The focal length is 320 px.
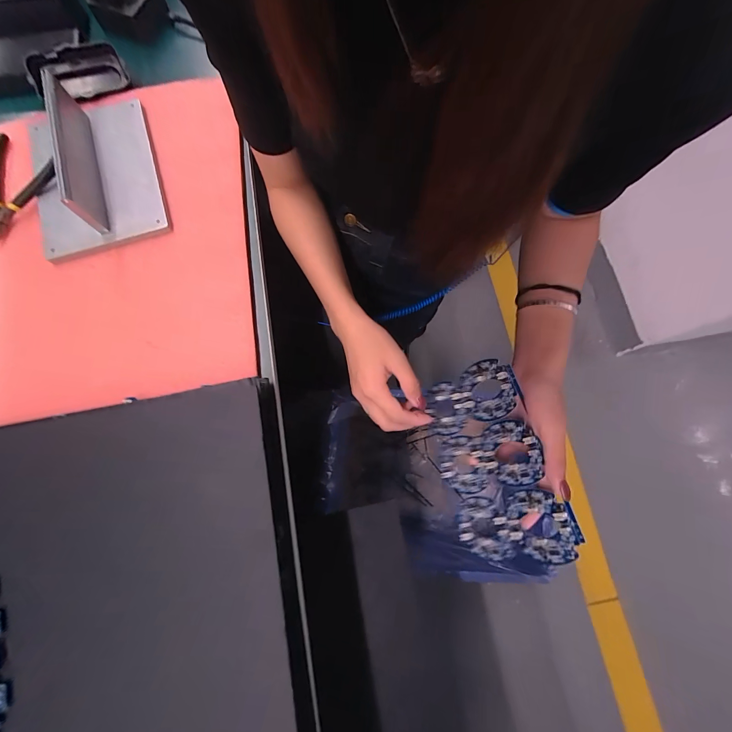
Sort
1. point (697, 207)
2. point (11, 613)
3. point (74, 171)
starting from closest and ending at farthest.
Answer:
point (11, 613) < point (74, 171) < point (697, 207)

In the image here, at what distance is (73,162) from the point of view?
34.2 cm

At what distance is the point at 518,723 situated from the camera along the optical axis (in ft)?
2.751

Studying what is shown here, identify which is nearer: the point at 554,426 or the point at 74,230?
the point at 554,426

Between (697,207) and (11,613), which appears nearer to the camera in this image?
(11,613)

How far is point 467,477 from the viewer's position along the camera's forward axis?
1.218 feet

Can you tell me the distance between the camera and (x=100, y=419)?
34.3cm

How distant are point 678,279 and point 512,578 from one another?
93.4 centimetres

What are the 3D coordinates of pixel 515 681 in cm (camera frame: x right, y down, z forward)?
(41.0, 86.7, 86.6)

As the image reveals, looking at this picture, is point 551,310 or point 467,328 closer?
point 551,310

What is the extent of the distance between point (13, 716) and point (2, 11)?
2.734ft

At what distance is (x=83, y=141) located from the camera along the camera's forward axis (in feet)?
1.203

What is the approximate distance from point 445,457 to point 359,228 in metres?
0.323

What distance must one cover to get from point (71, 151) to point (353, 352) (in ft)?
1.234

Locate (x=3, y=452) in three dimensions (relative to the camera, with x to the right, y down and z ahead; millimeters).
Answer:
(-327, 78, 284)

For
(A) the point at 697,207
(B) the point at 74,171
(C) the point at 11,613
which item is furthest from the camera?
(A) the point at 697,207

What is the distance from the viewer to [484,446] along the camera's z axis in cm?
35.5

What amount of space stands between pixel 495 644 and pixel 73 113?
140.8 centimetres

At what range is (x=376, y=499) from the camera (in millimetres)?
929

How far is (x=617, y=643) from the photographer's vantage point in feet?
2.991

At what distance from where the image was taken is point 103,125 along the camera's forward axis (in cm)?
40.3

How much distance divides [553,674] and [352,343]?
44.56 inches

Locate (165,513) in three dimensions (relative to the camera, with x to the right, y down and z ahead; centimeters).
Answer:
(-23.6, 17.4, 37.1)
